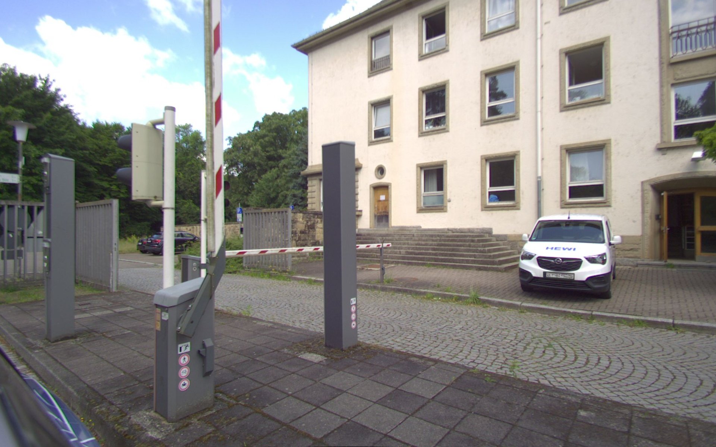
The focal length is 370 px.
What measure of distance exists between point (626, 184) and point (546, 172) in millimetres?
2477

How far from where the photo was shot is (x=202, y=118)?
2503 mm

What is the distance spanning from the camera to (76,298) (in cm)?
683

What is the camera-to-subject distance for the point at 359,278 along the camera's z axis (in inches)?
443

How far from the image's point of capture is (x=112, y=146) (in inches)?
2033

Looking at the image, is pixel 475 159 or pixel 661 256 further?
pixel 475 159

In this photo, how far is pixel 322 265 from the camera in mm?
14636

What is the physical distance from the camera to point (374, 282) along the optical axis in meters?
10.4

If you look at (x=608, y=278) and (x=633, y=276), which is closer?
(x=608, y=278)

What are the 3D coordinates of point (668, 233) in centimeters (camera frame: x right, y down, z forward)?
(1021, 36, 1202)

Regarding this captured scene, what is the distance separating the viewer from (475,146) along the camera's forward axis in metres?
15.7

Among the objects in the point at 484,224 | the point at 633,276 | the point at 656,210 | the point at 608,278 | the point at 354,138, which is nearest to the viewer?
the point at 354,138

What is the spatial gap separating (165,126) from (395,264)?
11.8 metres

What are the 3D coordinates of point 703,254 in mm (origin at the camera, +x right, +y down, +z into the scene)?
(12206, 1108, 12948)

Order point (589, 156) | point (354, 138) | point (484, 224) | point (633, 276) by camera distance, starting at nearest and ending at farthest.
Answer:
point (354, 138) < point (633, 276) < point (589, 156) < point (484, 224)

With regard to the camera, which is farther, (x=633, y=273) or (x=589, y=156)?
(x=589, y=156)

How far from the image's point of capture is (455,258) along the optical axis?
41.8ft

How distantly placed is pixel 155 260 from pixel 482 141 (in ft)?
58.7

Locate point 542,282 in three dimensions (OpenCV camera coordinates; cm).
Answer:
(409, 126, 803)

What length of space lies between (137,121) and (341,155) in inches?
72.4

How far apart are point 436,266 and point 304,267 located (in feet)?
15.8

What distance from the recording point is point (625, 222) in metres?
12.3

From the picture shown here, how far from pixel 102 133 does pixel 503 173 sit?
56198 mm
